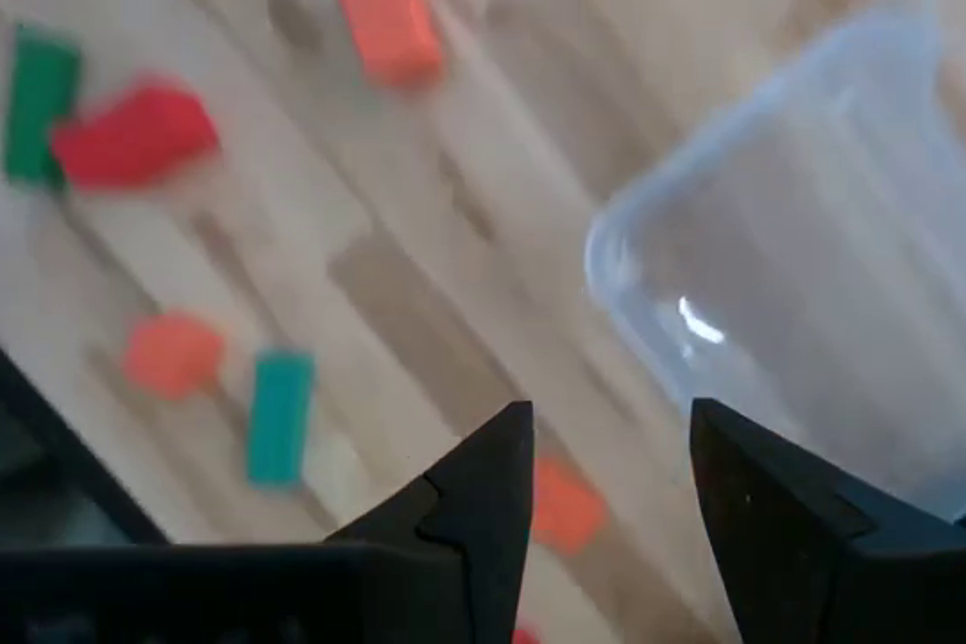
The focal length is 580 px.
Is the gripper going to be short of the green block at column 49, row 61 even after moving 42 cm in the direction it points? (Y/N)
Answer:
N
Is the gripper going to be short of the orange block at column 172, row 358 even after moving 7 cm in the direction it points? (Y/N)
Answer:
Y
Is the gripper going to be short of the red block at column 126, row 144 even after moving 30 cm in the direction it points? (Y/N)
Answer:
N
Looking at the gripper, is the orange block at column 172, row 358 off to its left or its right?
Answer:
left
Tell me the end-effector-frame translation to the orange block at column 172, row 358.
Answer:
left by 8.0 in / down by 2.4 in / forward by 6.4 in
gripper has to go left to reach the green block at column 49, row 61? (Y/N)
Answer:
Y
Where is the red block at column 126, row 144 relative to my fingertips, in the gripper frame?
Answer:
left by 8.6 in / up by 1.6 in / forward by 7.4 in
